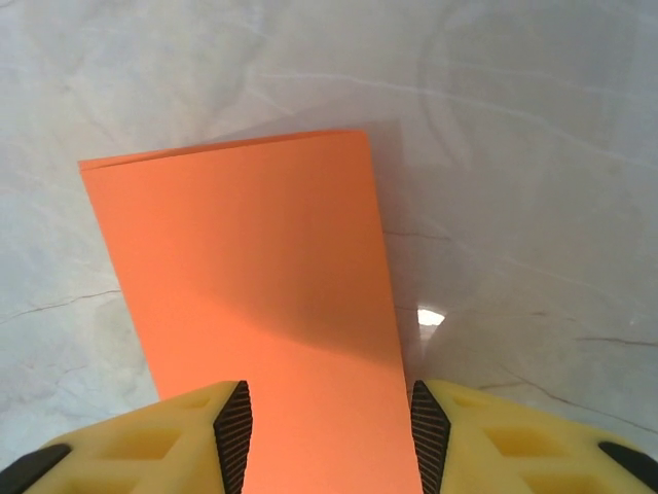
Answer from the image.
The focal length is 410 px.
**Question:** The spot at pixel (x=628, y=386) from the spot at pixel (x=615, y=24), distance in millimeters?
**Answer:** About 66 mm apart.

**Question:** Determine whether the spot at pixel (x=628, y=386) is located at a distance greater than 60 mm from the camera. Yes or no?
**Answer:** Yes

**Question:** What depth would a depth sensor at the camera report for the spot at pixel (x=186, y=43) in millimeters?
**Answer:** Estimated at 90 mm.

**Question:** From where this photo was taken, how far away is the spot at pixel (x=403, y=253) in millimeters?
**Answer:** I'd say 88 mm.

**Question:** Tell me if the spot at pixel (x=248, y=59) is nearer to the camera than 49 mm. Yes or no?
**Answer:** No

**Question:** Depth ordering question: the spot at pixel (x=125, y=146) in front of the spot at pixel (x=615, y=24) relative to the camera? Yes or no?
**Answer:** No

